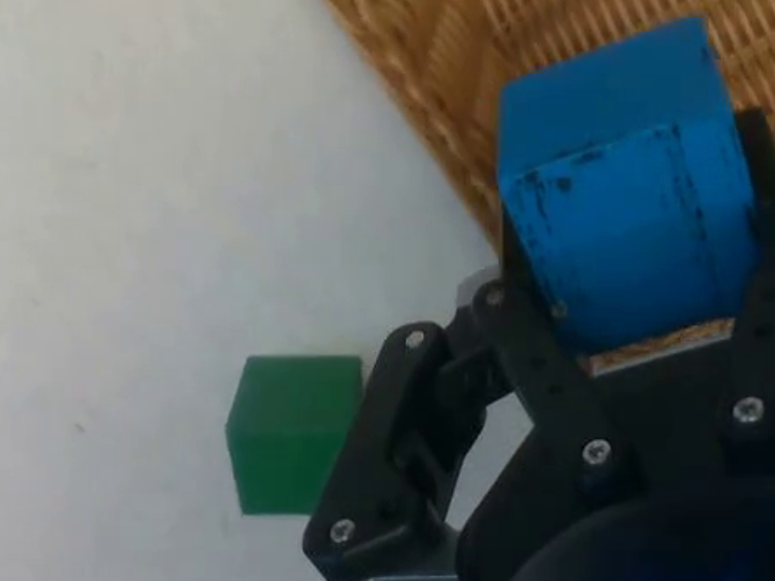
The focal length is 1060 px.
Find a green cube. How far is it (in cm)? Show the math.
Position in the image: (296, 403)
Endpoints: (293, 357), (293, 513)
Apparent size = 513 - 357 = 156 px
True size ≈ 6.7 cm
Distance = focal length · true size / apparent size = 1060 · 6.7 / 156 = 45.5 cm
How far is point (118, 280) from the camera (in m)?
0.444
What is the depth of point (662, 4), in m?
0.368
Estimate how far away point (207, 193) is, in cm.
42.1
